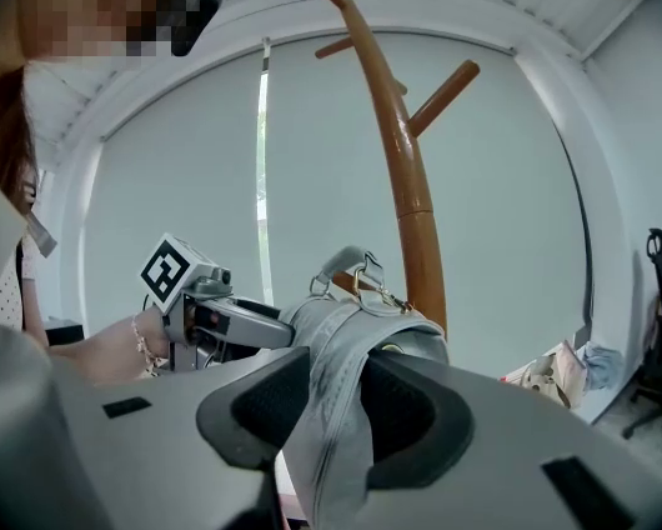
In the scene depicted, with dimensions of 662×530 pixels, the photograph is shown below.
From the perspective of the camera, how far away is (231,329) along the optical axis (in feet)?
0.557

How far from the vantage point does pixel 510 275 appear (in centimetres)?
59.5

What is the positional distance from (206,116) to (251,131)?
356 millimetres

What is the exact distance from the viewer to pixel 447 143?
24.19 inches

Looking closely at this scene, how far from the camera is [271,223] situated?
667 mm

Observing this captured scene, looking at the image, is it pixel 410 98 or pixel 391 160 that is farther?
pixel 410 98

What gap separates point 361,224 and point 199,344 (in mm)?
571

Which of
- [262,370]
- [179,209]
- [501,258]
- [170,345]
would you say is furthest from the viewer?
[179,209]

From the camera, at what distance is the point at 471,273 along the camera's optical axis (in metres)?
0.608

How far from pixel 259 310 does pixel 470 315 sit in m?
0.737

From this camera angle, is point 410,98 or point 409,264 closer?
point 409,264

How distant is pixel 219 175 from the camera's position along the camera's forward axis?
69.8 cm

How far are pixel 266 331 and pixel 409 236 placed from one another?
0.518 ft

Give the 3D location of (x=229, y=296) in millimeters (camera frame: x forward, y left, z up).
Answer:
(231, 134, -43)

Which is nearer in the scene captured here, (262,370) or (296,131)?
(262,370)

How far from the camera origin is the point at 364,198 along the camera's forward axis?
637 mm

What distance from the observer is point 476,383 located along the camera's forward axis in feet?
0.171

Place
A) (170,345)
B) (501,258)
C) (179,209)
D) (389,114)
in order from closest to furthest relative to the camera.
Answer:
(389,114)
(170,345)
(501,258)
(179,209)

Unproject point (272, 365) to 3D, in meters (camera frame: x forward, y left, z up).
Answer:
(0.081, 0.027, -0.047)

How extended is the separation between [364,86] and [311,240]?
74.9 centimetres

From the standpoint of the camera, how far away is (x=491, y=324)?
0.602m

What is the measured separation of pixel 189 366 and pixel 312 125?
2.772ft

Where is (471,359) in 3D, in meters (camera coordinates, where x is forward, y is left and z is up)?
(0.607, -0.556, -0.384)
